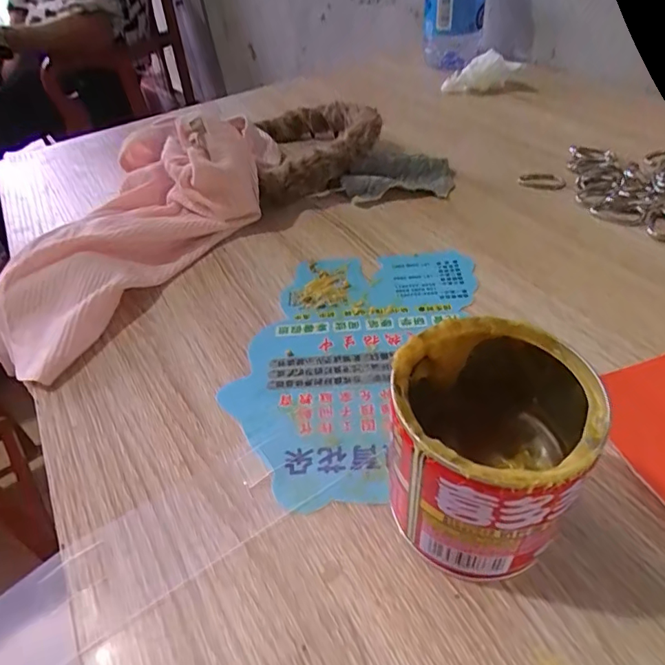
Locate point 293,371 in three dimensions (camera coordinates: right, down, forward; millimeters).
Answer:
(-20, 20, 255)

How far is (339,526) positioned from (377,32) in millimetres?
831

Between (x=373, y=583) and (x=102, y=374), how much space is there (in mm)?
180

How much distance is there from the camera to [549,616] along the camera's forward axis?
0.545 ft

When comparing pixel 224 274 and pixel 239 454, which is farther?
pixel 224 274

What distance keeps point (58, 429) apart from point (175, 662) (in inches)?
5.09

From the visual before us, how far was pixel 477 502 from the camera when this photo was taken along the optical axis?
0.449ft

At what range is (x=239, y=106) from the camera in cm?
64.2

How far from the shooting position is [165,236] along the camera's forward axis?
0.33 meters

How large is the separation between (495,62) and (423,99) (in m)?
0.28

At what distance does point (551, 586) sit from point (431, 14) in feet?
2.01

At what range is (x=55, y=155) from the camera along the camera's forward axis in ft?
1.67

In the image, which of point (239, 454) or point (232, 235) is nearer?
point (239, 454)

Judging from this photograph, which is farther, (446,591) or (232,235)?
(232,235)

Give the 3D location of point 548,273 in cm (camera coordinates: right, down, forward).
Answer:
(13.2, -3.6, 30.2)

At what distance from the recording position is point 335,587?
17.8 cm

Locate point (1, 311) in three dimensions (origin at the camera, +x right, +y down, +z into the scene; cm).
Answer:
(-20.1, -1.3, 29.9)

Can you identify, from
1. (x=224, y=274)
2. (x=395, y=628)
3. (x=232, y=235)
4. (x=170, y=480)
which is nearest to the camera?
(x=395, y=628)

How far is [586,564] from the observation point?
17.6 centimetres

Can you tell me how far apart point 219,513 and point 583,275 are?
0.807 feet

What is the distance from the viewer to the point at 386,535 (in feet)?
0.62

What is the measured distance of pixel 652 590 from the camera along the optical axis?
169mm

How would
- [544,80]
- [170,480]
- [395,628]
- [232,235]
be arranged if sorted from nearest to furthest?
[395,628] → [170,480] → [232,235] → [544,80]
